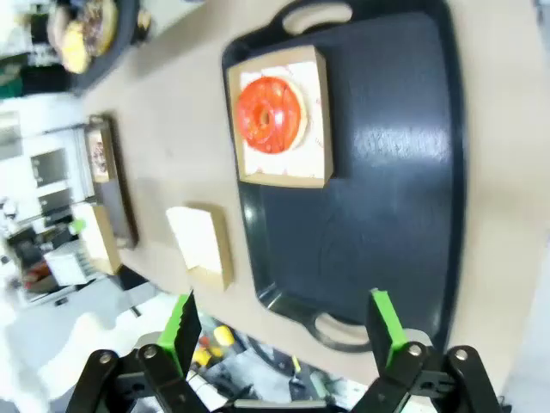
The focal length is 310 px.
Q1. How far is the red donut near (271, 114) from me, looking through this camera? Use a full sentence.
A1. The camera is separated from the red donut near (271, 114) by 33.1 cm.

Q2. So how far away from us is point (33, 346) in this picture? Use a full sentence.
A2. Point (33, 346) sits 305.0 cm from the camera.

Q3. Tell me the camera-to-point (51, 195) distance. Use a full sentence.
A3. Point (51, 195) lies at roughly 336.7 cm from the camera.

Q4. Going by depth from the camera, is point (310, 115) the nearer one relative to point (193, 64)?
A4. Yes

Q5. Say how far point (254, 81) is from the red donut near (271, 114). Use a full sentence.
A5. A string stretched from point (254, 81) to the red donut near (271, 114) would measure 4.7 cm.

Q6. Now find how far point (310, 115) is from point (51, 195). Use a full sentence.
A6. Taking depth into account, point (51, 195) and point (310, 115) are 427.9 cm apart.

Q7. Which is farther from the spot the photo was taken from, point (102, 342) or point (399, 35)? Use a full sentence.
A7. Between point (399, 35) and point (102, 342), the one that lies farther from the camera is point (102, 342).

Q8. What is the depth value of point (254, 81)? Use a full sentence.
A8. From the viewpoint of this photo, point (254, 81) is 33.5 cm away.

